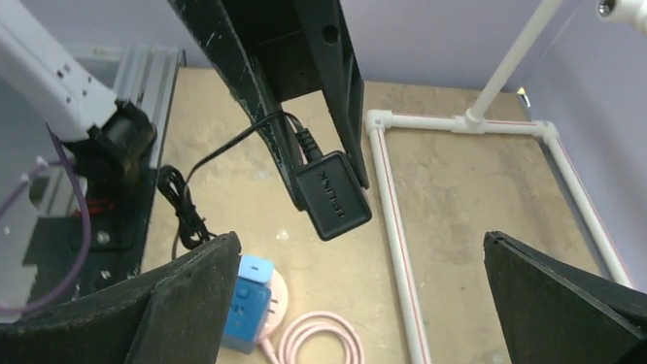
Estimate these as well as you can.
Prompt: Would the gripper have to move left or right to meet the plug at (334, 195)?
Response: left

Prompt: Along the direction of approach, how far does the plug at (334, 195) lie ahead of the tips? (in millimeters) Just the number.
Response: 27

